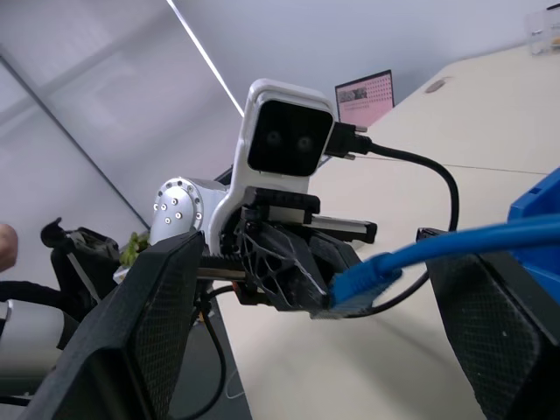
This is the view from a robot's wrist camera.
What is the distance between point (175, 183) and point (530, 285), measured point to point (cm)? Somewhere around 23.6 cm.
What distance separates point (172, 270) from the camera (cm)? 7.6 cm, roughly.
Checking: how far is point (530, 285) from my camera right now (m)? That's 0.065 m.
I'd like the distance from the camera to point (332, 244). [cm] Roughly 14.3 cm from the viewpoint.
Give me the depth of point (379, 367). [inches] It's about 11.1 in away.
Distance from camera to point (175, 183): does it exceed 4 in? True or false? True
